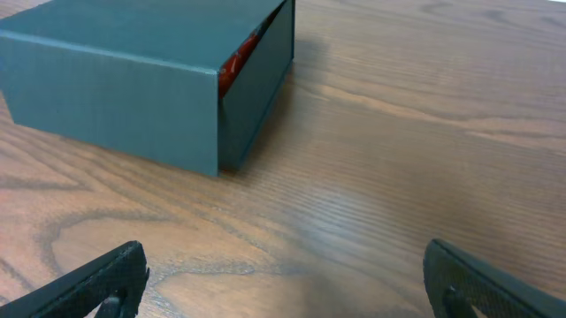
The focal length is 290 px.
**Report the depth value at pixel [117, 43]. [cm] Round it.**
about 20 cm

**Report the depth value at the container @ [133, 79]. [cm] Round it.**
about 19 cm

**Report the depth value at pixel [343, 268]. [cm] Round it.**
about 20 cm

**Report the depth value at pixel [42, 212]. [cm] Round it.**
about 23 cm

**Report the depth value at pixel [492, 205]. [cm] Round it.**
about 23 cm

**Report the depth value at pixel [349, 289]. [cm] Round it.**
about 19 cm

